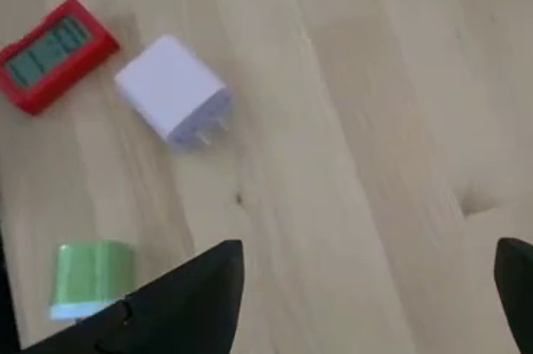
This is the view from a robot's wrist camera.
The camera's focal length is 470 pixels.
If I put my fingers on the left side of the screen at (51, 55), from the camera's view, are they between the screen at (51, 55) and the pale pink block at (173, 89)?
no
Would light from a torch held at the screen at (51, 55) have to travel right or left across the picture to reach the pale pink block at (173, 89)?
right
